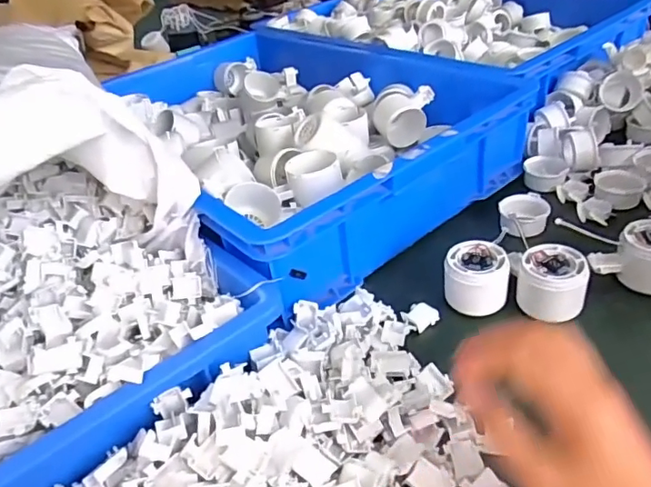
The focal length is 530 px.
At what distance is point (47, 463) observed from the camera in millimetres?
359

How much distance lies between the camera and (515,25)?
0.978 meters

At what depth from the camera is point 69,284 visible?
0.468 meters

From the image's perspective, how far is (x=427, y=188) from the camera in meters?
0.579

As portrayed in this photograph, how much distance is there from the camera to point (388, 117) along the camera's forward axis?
695mm

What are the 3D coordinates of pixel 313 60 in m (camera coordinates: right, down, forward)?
(-0.021, -0.318, 0.921)

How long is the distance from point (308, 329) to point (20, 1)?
0.788 m

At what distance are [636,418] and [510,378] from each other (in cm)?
7.1

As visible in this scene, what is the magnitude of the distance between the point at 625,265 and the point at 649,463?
27.5 cm

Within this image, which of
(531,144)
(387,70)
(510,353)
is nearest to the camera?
(510,353)

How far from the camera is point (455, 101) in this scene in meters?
0.695

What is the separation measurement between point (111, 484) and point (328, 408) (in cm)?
15.8

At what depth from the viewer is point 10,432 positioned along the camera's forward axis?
363 millimetres

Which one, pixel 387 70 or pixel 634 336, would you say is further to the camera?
pixel 387 70

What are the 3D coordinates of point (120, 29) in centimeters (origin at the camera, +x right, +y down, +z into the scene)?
(-33.8, -35.3, 87.3)

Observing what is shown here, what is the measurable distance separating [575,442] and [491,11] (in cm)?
90.0

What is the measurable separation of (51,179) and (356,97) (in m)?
0.436

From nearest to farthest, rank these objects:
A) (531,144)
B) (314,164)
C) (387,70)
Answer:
(314,164), (531,144), (387,70)

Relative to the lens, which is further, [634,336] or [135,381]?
[634,336]

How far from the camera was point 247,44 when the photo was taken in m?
0.964

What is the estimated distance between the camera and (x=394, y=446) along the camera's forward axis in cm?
38.9

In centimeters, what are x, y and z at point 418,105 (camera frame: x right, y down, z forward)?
(12.1, -17.9, 69.0)

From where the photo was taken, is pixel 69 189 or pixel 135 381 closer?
pixel 135 381
